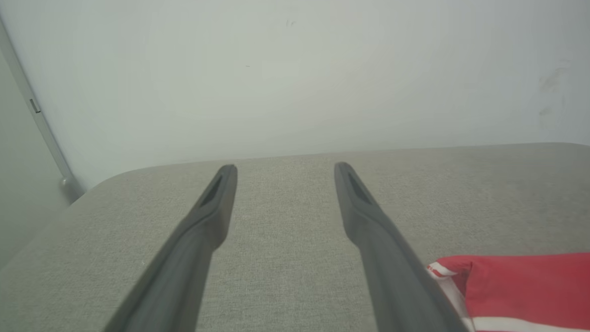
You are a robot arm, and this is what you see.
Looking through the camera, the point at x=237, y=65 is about 0.590 metres away.
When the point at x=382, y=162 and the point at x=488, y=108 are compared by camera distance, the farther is the point at x=488, y=108.
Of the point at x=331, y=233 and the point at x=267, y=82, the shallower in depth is the point at x=331, y=233.
